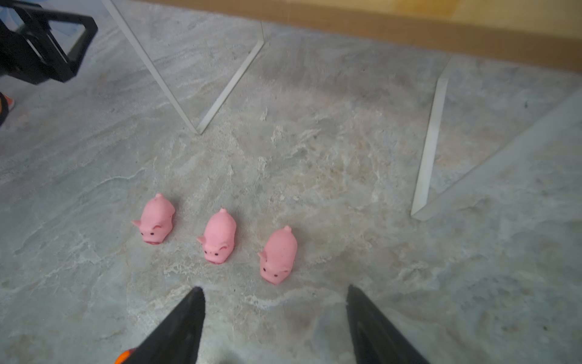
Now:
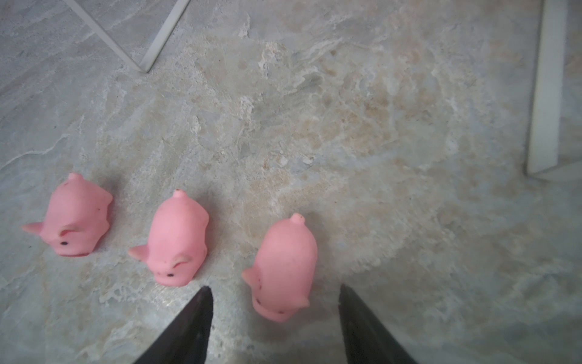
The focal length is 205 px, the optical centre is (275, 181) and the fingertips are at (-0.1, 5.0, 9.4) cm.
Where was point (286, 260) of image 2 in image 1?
[280, 248]
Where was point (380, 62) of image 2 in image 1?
[341, 146]
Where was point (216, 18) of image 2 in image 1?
[246, 106]
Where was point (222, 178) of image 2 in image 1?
[245, 204]
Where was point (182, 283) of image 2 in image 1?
[220, 261]
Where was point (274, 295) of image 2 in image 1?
[273, 266]
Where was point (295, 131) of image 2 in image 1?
[290, 180]
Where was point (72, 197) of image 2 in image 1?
[159, 207]
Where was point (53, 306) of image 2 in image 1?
[132, 275]
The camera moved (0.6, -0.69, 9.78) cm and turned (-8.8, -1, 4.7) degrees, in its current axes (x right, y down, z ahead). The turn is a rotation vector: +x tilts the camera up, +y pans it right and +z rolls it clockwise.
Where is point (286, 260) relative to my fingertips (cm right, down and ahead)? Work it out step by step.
Same point in image 1: (280, 248)
Lens distortion: small, but non-square pixels can throw off triangulation
Depth by eye ≈ 9.7 cm
Right of the camera ≈ 0.5 cm
Down from the camera ≈ 3.5 cm
From the fingertips = (right, down, depth) - fingertips = (0.5, 3.5, 9.7) - (-0.1, 5.0, 9.4) = (0.6, -1.5, 0.3) cm
Between the fingers? maybe
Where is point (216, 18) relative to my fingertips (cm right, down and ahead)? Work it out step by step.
Same point in image 1: (246, 106)
Lens distortion: small
With the camera's turn undone = (246, 106) rotated by (8.8, 1, -4.7) degrees = (240, 71)
Shift in y = 71 - 18 = 53 px
Pixels from centre = 71 - 181 = -110 px
Depth = (focal length × move down - pixels from centre × move ahead) / shift = (205 × (-0.69) - (-110) × 9.78) / 53 = (-141.45 - (-1075.8)) / 53 = 934.35 / 53 = 17.6 cm
Right of the camera ≈ -5.1 cm
Down from the camera ≈ -13.1 cm
From the fingertips = (right, down, depth) - fingertips = (-5.1, -13.1, 17.6) - (-0.1, 5.0, 9.4) = (-5.0, -18.1, 8.2) cm
Between the fingers? no
